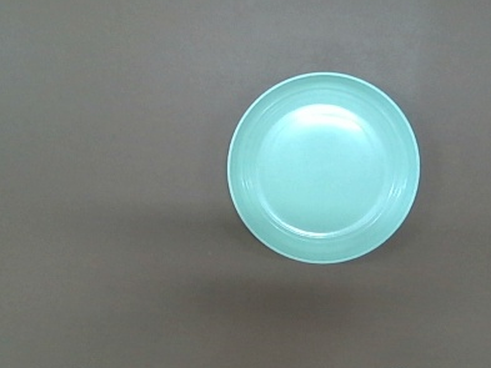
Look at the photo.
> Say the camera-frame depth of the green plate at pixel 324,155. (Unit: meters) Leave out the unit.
0.514
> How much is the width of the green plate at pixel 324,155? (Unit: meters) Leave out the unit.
0.196
